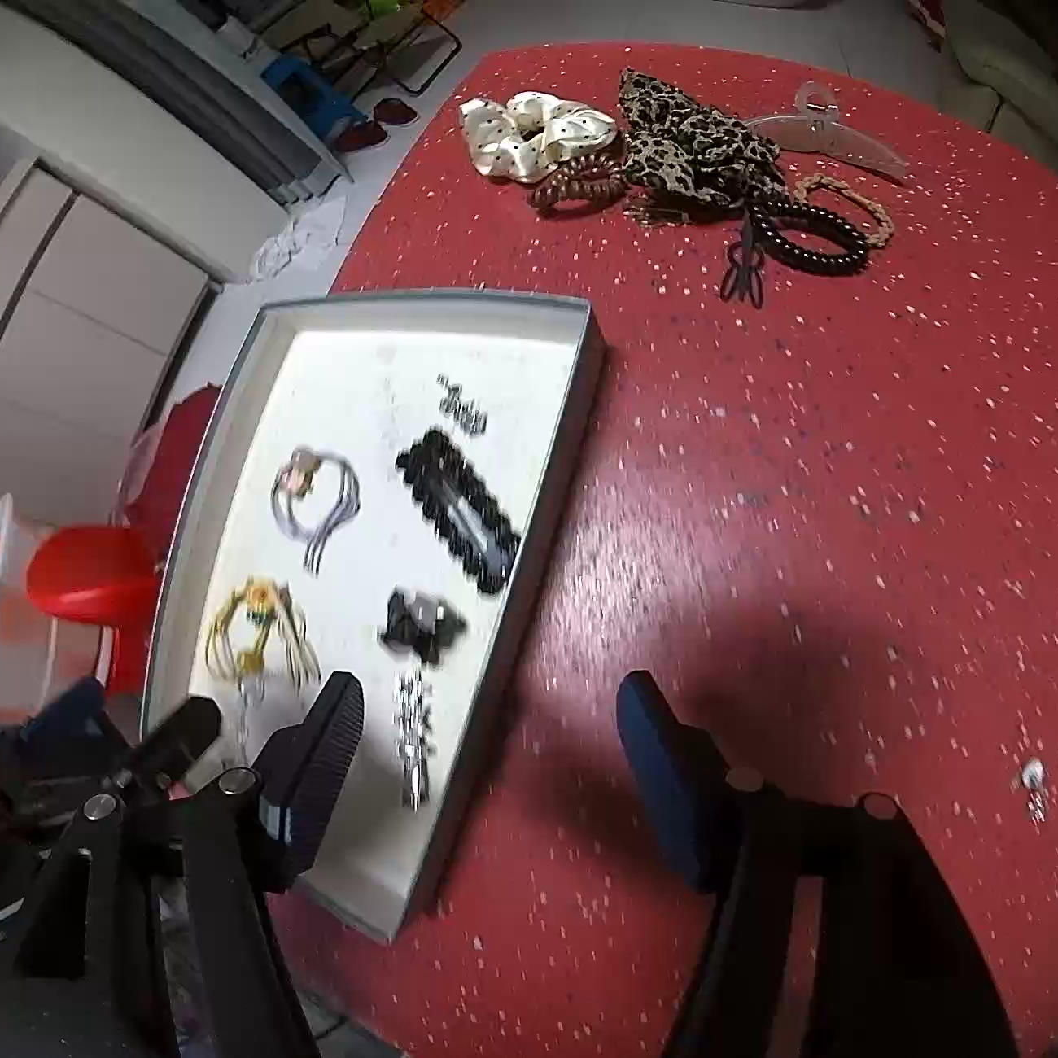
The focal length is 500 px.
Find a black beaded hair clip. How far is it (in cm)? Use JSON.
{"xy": [453, 497], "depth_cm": 22.1}
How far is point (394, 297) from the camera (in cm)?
22.3
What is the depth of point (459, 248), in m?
0.255
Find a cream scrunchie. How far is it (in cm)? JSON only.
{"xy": [526, 137], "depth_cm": 23.0}
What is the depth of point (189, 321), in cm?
122.1
